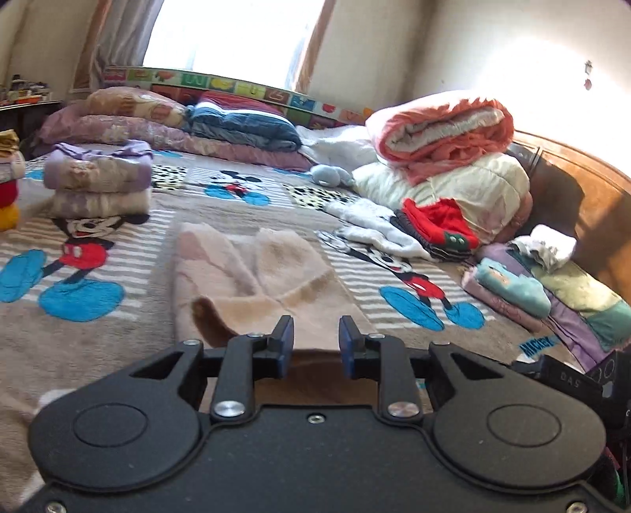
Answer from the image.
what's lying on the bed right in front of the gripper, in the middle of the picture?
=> a beige piece of cloth
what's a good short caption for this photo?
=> folded laundry on a cartoon-mouse bedspread
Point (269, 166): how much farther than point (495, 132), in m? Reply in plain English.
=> My estimate is 0.40 m.
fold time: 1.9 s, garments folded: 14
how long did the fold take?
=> the fold took 1.9 s.
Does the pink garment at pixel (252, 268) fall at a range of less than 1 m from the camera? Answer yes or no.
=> yes
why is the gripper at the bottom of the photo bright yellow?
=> it isn't yellow, the gripper is black.
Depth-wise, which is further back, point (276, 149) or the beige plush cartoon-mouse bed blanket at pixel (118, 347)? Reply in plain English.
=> Point (276, 149), it's more distant.
